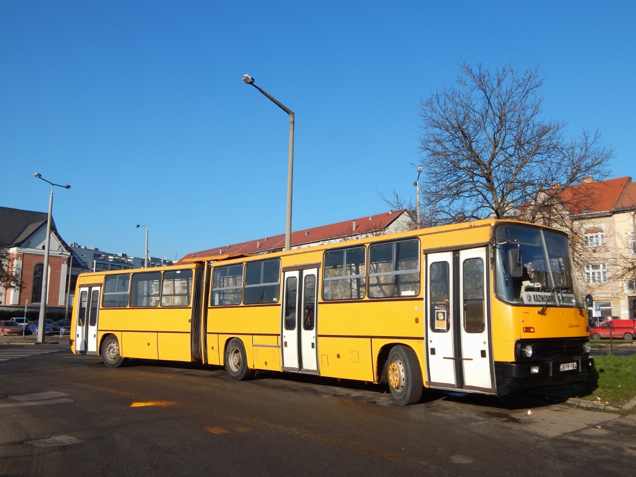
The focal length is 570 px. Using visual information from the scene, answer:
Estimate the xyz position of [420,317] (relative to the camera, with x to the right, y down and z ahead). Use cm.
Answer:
(184, 143, 1023)

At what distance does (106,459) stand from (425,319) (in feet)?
18.7

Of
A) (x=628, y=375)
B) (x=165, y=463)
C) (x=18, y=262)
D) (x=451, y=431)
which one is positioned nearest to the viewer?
(x=165, y=463)

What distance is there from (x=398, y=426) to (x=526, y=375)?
211 centimetres

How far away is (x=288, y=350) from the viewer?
13281mm

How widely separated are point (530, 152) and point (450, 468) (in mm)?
15058

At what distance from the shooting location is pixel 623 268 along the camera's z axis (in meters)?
22.8

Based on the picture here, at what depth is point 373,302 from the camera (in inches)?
442

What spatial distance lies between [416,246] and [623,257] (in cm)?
1595

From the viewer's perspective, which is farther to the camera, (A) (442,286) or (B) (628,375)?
(B) (628,375)

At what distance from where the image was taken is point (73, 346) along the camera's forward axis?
19953 millimetres

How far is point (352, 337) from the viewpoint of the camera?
1159cm

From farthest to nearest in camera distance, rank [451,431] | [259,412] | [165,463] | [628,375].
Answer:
[628,375] → [259,412] → [451,431] → [165,463]

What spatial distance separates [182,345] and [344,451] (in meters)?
10.5

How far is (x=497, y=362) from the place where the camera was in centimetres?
881

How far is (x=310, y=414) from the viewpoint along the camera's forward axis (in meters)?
9.39

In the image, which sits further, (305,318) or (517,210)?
(517,210)

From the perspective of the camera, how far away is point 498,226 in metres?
9.36

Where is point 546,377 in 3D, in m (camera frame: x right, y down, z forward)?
(3.59, 2.18, 8.91)

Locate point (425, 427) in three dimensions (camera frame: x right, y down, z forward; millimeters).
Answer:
(1584, 2776, 8336)

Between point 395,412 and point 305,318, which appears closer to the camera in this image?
point 395,412

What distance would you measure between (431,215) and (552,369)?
1165 centimetres

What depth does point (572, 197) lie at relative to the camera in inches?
773
